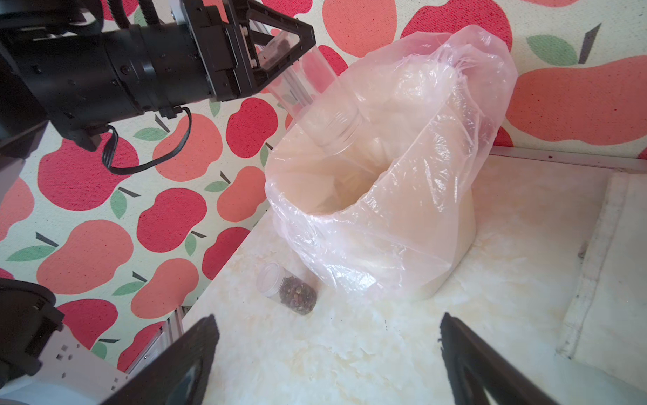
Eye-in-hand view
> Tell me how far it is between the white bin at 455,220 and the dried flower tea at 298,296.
~33.9cm
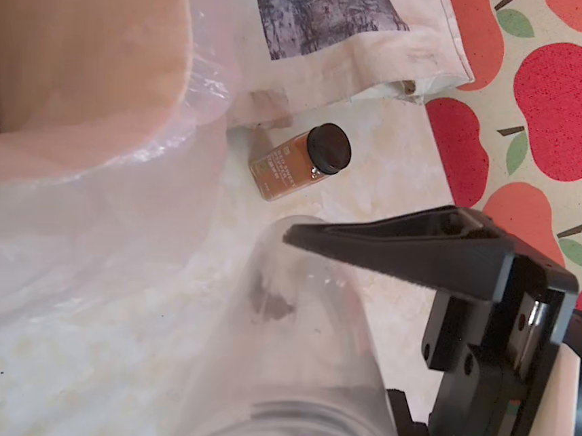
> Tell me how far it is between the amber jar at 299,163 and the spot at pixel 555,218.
~45.3cm
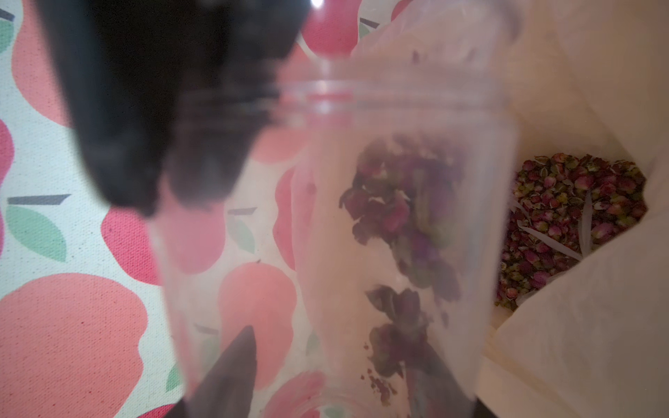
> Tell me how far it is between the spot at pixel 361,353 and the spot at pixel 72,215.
~35.5cm
